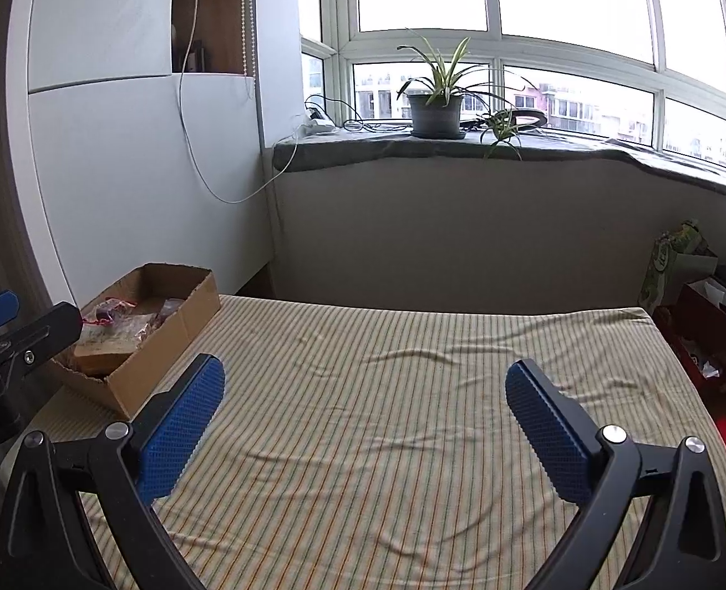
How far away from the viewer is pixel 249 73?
68.6 centimetres

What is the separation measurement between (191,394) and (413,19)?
5.262 feet

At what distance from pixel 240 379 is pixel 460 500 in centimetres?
26.0

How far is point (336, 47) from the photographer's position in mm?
1204

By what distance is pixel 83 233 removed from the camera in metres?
0.362

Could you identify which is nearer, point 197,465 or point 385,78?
point 197,465

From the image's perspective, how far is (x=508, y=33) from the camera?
3.423ft

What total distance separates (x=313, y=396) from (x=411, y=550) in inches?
7.40

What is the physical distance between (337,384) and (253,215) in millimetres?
610

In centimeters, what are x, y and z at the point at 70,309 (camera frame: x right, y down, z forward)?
(-23.0, 1.8, 19.6)

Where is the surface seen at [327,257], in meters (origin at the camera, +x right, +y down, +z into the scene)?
(-0.095, -0.101, 0.909)

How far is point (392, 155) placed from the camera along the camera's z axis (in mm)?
737

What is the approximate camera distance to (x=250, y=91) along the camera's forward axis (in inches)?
27.75

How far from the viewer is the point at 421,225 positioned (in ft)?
2.612

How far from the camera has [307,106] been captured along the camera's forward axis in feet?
3.394

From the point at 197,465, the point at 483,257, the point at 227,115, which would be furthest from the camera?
the point at 483,257

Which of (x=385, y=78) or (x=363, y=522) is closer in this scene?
(x=363, y=522)

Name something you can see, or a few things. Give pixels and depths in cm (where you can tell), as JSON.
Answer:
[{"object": "red bin", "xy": [716, 344]}, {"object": "striped bedsheet", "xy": [416, 411], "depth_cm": 31.6}, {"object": "potted plant", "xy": [435, 99], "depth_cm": 70.1}]
